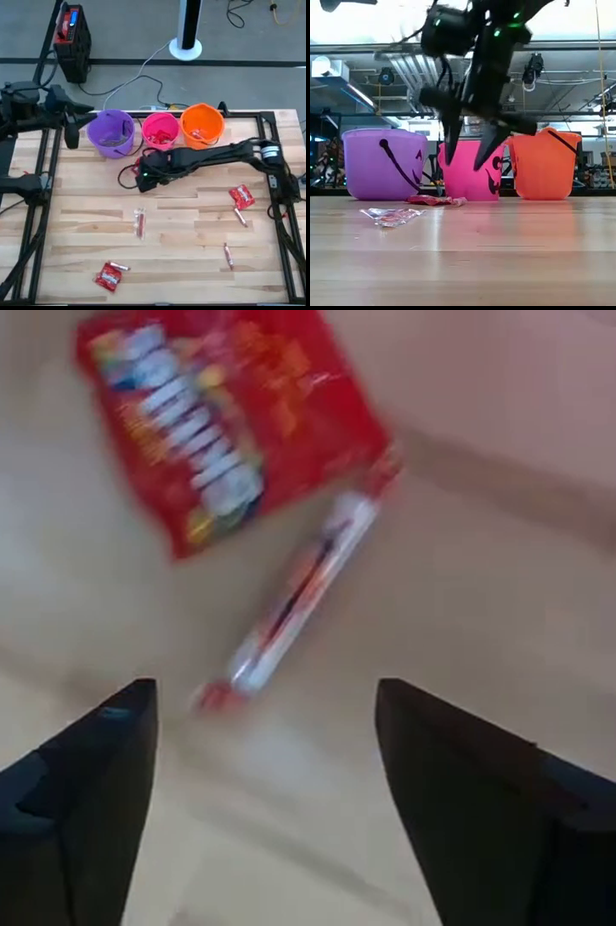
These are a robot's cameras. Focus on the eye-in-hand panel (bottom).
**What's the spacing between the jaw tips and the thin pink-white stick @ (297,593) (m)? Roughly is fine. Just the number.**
0.07

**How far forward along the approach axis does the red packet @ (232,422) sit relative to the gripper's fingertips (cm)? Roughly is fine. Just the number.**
8

